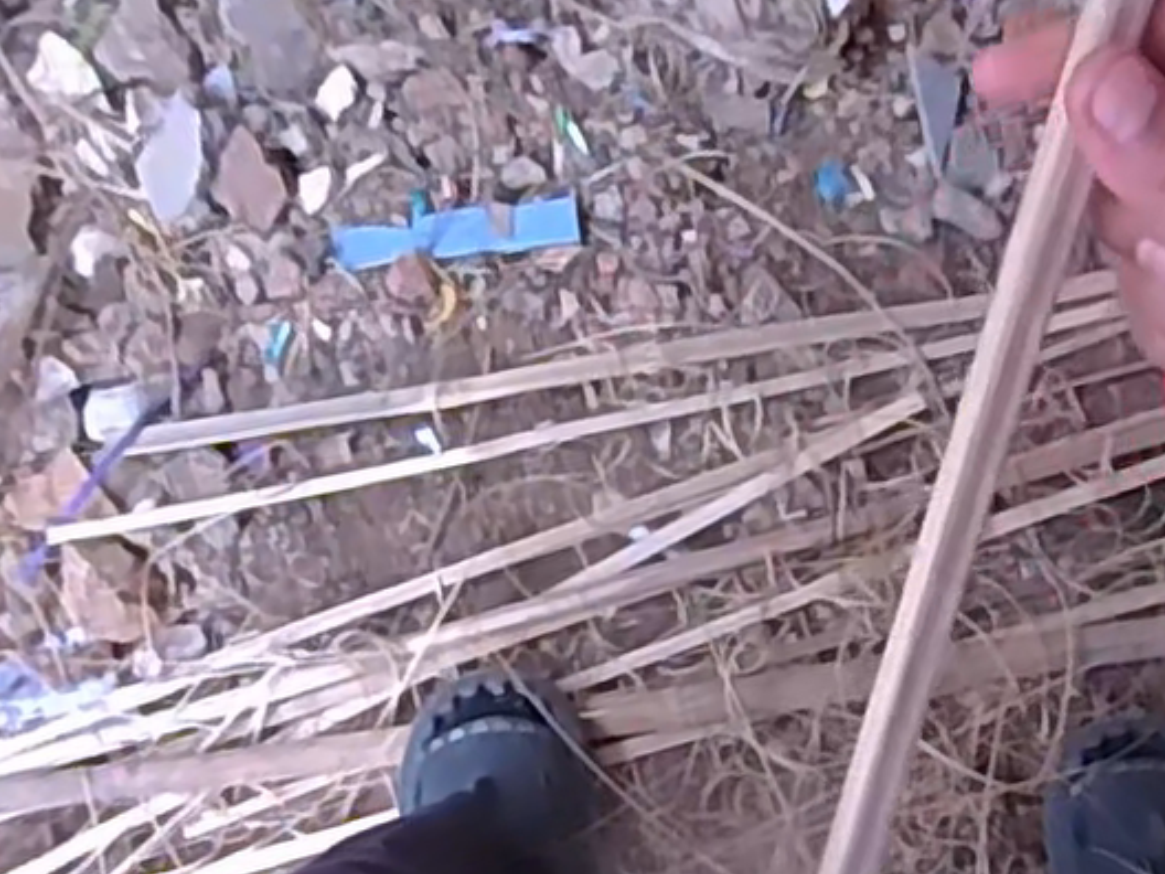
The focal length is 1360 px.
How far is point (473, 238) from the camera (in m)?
1.07
